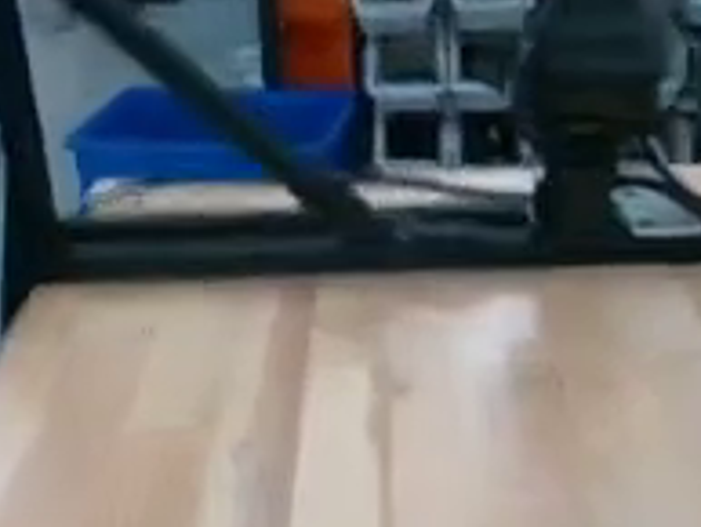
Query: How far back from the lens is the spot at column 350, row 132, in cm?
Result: Its depth is about 247.7 centimeters.
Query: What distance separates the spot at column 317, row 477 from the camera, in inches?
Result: It's 22.5 inches away.
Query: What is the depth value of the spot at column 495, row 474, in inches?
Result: It's roughly 22.2 inches from the lens.
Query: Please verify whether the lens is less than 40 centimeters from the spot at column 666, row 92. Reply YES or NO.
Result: NO
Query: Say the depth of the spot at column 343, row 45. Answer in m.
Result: About 2.835 meters.
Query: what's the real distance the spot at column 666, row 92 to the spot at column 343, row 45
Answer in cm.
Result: approx 215.1 centimeters
